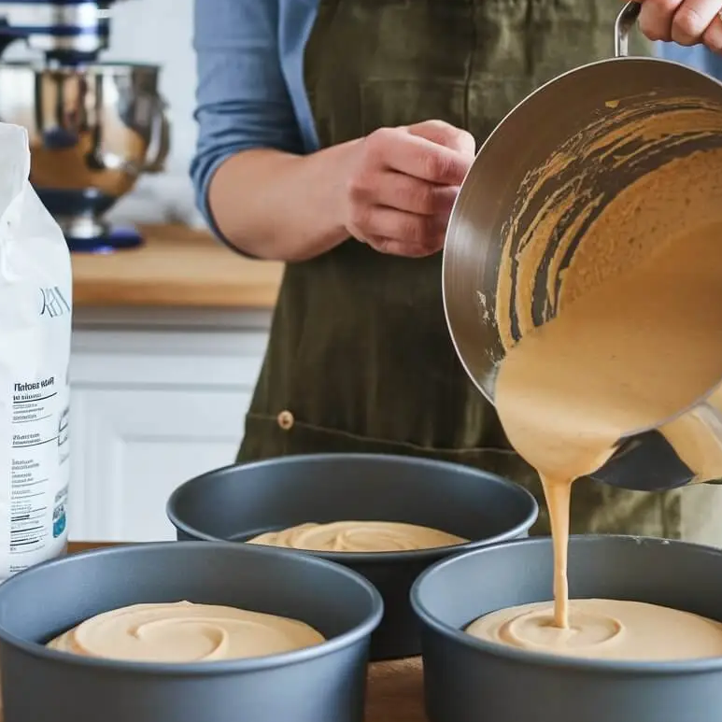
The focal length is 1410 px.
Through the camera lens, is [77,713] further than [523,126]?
No

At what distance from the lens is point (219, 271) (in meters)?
1.98

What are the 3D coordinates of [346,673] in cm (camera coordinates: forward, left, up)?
(78, 1, -17)

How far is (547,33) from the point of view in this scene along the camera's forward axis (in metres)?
1.25

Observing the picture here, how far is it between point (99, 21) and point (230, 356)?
21.6 inches

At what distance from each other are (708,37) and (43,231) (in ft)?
1.48

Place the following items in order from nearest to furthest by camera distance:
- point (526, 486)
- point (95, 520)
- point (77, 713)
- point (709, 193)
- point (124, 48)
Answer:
point (77, 713) → point (709, 193) → point (526, 486) → point (95, 520) → point (124, 48)

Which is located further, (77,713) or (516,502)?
(516,502)

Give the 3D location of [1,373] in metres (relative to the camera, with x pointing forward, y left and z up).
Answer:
(0.91, 0.23, -0.01)

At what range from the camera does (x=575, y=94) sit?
0.90 meters

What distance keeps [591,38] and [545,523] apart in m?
0.43

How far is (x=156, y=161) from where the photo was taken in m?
2.25

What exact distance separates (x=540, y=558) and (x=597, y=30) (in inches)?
20.9

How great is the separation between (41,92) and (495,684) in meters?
1.49

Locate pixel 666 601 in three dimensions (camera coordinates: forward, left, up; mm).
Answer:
(957, -209, -164)

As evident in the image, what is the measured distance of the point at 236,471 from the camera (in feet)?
3.68

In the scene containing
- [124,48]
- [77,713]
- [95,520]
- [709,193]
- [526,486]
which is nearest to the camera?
[77,713]

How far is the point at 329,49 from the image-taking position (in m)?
1.32

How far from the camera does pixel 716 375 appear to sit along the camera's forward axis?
32.0 inches

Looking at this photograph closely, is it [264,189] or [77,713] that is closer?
[77,713]

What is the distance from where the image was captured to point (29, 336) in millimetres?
928

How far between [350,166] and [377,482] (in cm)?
26

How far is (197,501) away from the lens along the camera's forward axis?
1096 millimetres
